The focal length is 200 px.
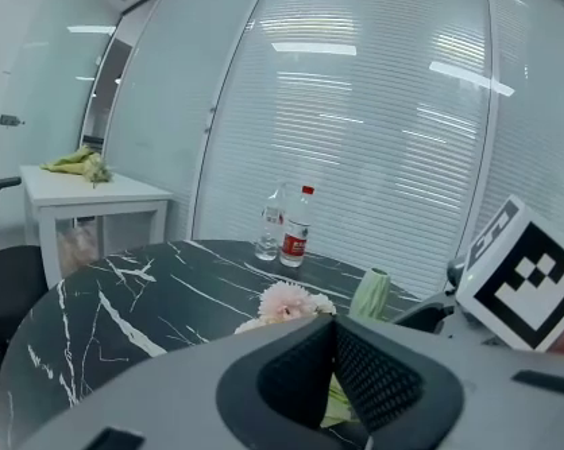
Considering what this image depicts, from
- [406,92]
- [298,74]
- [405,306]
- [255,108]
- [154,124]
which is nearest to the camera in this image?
[405,306]

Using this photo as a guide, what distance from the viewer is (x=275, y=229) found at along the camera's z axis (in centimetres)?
57.8

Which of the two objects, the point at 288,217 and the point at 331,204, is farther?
the point at 331,204

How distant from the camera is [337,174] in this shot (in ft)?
2.261

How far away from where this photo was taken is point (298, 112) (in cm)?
71.9

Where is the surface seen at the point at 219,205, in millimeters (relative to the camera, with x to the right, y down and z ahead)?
(-280, -85, 914)

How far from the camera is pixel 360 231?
0.679 meters

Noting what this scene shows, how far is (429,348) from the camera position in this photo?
0.185ft

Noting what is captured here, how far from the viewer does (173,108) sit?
0.963 meters

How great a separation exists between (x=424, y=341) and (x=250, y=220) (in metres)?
0.821

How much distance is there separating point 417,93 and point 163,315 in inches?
36.23

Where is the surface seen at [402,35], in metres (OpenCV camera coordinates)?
(0.422, -0.744, 0.506)

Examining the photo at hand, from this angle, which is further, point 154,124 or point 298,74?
point 154,124

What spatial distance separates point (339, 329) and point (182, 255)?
0.502 meters

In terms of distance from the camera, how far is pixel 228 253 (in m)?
0.582

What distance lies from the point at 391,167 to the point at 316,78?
45.7cm

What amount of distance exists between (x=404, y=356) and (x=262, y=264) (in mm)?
515

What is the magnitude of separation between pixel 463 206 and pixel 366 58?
667 millimetres

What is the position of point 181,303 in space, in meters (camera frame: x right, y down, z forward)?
(-0.175, 0.134, 0.337)

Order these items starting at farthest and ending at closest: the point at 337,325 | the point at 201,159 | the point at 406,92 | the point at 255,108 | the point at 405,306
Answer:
the point at 201,159, the point at 255,108, the point at 406,92, the point at 405,306, the point at 337,325

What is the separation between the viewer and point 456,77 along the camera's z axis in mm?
452

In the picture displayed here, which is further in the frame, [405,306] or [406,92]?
[406,92]

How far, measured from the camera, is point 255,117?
0.794 meters
